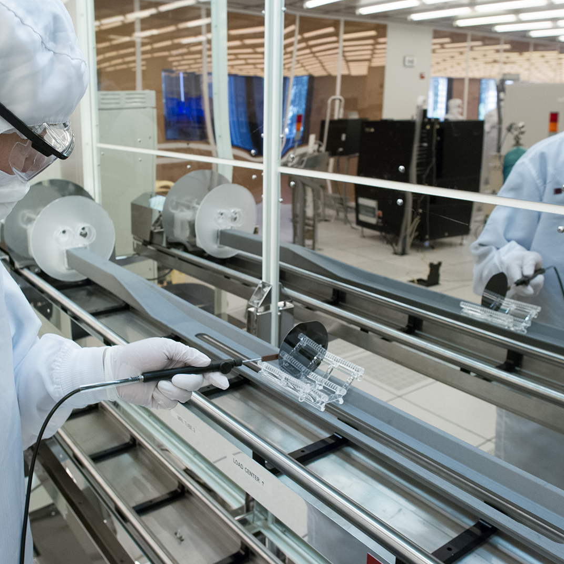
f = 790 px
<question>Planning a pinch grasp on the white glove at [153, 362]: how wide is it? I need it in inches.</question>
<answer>4 inches</answer>
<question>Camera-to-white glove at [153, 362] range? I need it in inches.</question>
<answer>46 inches</answer>
